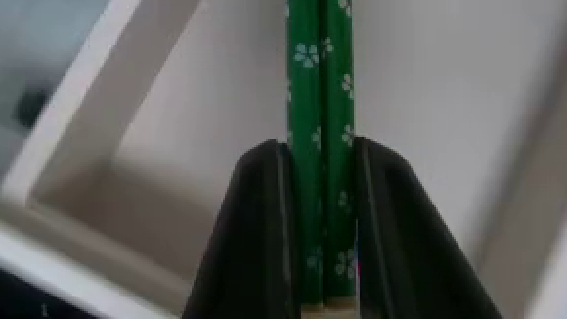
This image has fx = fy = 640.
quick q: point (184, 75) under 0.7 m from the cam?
yes
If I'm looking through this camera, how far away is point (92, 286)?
Approximately 0.358 m.
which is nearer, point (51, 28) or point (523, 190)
Going with point (523, 190).
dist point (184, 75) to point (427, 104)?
Somewhere around 0.215 m.
